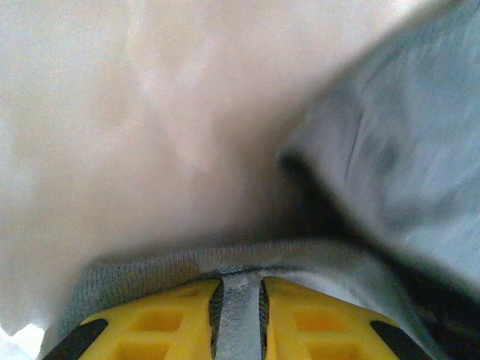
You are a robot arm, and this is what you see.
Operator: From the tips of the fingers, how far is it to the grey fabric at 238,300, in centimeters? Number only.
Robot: 0.3
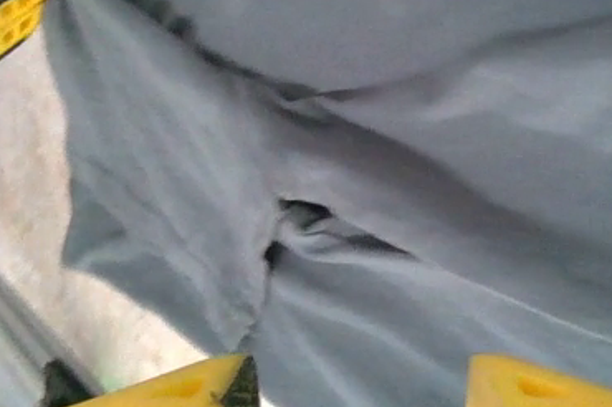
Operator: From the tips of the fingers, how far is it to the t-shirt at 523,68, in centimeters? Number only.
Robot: 13.3
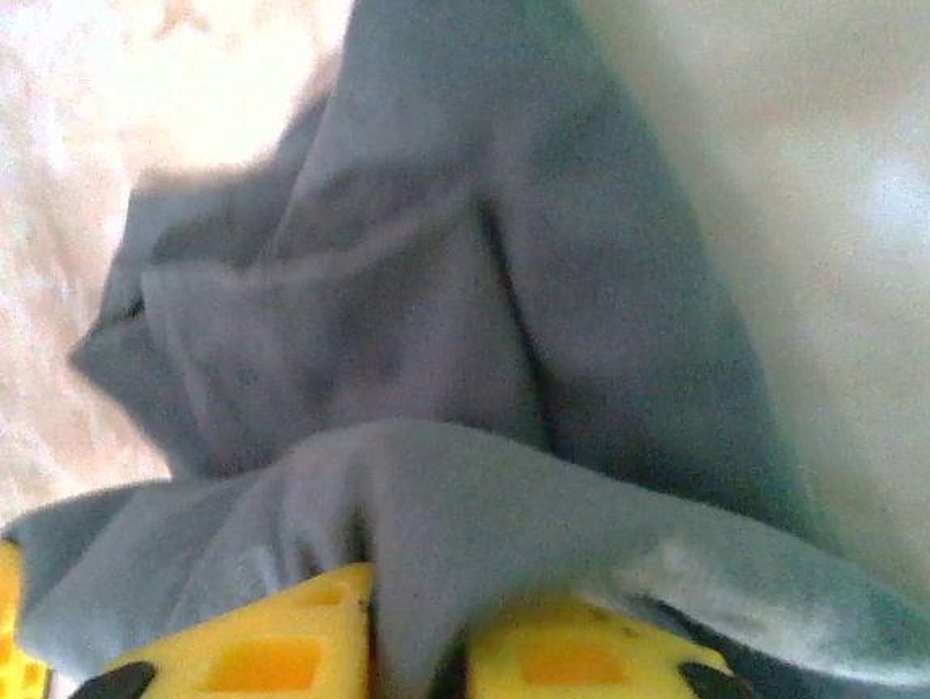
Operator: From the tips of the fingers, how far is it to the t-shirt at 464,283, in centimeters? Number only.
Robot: 6.9
